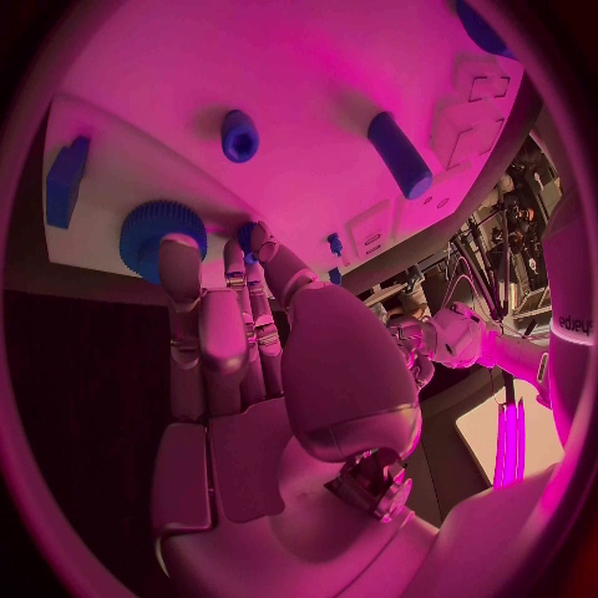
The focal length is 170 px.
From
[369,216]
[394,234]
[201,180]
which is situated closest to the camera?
[201,180]

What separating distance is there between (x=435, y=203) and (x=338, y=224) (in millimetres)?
154

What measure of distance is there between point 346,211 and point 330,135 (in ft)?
0.289

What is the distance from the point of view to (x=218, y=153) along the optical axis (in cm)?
6.2

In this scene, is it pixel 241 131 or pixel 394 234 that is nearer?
pixel 241 131

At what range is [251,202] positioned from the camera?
0.332ft

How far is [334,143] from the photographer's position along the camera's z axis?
7.2 cm

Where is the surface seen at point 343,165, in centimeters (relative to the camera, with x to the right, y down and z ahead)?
(3.0, -6.6, 8.9)

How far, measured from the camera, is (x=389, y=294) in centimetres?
144.3

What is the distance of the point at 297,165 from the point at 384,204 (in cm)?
11.5

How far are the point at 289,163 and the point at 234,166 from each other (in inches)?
1.16

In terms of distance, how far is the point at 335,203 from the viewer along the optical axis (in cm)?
13.3

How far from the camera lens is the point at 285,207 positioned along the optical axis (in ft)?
0.385

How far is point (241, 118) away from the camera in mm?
43

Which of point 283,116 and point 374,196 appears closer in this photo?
point 283,116

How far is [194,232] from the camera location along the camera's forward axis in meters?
0.089

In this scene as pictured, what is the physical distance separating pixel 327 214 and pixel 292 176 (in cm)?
6.3

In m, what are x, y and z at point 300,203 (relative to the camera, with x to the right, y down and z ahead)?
(0.005, -0.058, 0.119)

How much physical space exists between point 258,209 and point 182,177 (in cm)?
5.4

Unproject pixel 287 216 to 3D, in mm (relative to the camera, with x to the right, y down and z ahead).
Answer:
(-6, -53, 127)

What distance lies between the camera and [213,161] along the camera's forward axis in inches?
2.57

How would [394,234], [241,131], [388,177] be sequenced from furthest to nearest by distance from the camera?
[394,234]
[388,177]
[241,131]

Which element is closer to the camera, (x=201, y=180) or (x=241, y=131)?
(x=241, y=131)
